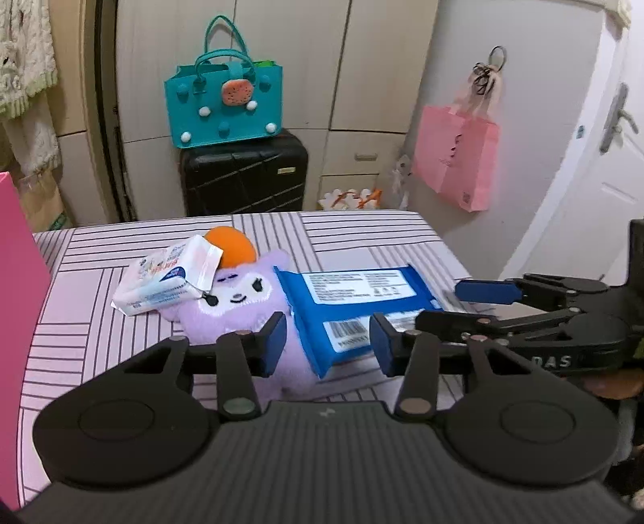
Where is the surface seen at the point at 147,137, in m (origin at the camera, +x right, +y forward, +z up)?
(-0.546, 0.765, 0.344)

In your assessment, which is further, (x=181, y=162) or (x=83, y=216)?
(x=83, y=216)

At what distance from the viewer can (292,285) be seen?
0.659 ft

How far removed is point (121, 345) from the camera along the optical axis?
6.60 inches

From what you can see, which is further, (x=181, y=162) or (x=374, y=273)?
(x=181, y=162)

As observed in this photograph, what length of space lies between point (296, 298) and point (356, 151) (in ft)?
3.294

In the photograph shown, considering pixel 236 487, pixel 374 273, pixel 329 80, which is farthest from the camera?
pixel 329 80

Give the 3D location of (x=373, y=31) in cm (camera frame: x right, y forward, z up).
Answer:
(16.0, 79.7, 71.7)

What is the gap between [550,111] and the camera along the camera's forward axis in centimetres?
53.0

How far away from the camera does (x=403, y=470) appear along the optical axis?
0.128 feet

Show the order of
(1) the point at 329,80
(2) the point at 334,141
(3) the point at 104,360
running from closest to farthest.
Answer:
1. (3) the point at 104,360
2. (1) the point at 329,80
3. (2) the point at 334,141

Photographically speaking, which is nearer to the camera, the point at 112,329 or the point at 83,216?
the point at 112,329

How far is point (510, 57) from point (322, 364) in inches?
36.03

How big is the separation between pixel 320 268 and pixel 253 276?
8.0 cm

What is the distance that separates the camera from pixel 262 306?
179 mm

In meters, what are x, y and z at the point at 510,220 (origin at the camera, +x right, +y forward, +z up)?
(0.511, 0.718, 0.078)

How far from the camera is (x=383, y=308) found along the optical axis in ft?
0.694

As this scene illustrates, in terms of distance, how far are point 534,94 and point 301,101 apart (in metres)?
0.709

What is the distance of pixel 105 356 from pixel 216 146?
0.672 m

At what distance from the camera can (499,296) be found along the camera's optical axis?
21.2cm

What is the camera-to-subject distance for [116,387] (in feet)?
0.178

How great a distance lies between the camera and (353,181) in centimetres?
119.6

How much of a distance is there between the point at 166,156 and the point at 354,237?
802 mm
